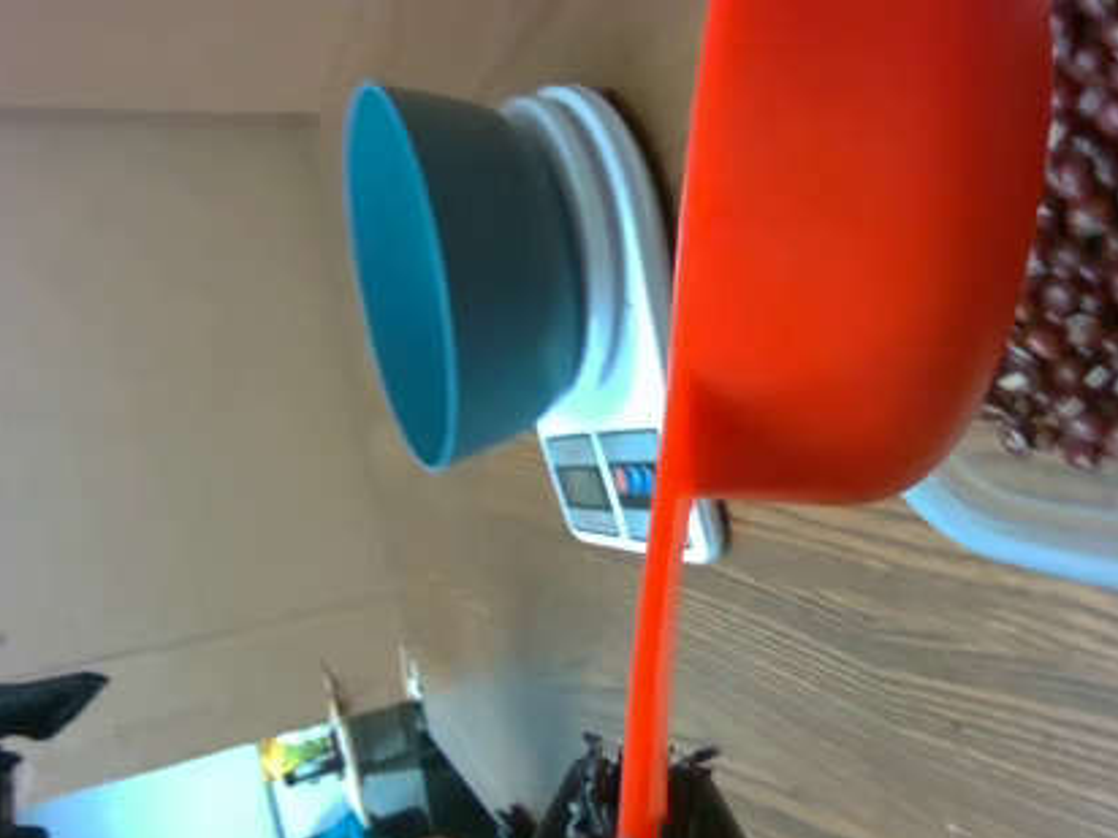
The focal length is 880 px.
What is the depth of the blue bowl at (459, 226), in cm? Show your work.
True size ≈ 13.7 cm
Edge pixels: (438, 97), (496, 442)
Size in pixels = √((496 − 438)² + (442 − 97)²) = 350 px
Depth = focal length × true size ÷ size in pixels = 880 × 13.7 ÷ 350 = 34.4 cm
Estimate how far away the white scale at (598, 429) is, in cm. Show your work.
True size ≈ 21.3 cm
Edge pixels: (575, 87), (625, 548)
Size in pixels = √((625 − 575)² + (548 − 87)²) = 464 px
Depth = focal length × true size ÷ size in pixels = 880 × 21.3 ÷ 464 = 40.4 cm
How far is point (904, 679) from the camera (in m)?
0.298
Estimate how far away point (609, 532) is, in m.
0.459
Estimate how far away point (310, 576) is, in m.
1.144
